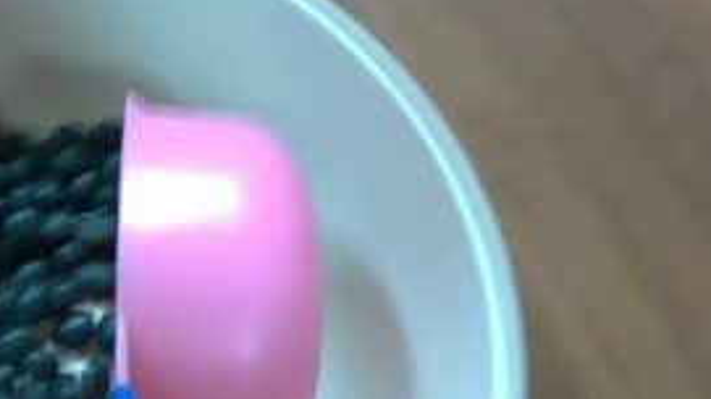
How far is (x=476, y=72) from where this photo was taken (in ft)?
1.133

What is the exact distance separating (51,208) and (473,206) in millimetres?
96

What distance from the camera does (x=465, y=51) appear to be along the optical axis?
349 millimetres

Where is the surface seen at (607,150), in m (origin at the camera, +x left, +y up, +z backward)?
(-0.091, 0.018, -0.349)

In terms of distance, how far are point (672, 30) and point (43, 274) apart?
1.005 feet

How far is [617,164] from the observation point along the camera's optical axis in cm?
34.8

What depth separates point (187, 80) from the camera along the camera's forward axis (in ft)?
0.661

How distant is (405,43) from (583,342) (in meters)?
0.126

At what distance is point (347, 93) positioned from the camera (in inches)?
7.36

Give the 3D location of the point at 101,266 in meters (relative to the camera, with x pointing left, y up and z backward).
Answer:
(0.059, -0.015, -0.191)

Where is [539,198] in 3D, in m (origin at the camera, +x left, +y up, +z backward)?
(-0.062, 0.000, -0.325)

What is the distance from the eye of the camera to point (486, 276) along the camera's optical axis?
0.547 ft

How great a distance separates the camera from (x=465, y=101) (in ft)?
1.100

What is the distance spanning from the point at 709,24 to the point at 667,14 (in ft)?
0.066

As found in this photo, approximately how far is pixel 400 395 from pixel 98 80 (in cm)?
10.3

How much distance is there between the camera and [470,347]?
16.3cm

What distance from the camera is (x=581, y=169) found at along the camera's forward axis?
34.0 cm
